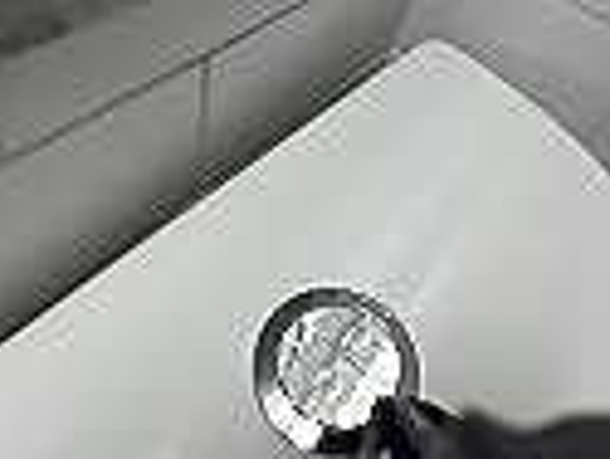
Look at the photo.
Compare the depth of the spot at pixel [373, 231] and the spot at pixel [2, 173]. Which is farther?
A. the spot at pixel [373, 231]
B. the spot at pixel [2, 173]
A

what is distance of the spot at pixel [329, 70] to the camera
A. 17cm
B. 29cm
B

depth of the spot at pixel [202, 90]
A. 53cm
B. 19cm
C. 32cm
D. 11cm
B

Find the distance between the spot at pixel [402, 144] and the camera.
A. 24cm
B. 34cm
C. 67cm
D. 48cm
A

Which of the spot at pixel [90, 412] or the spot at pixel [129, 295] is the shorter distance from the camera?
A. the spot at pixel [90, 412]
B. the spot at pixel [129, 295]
A

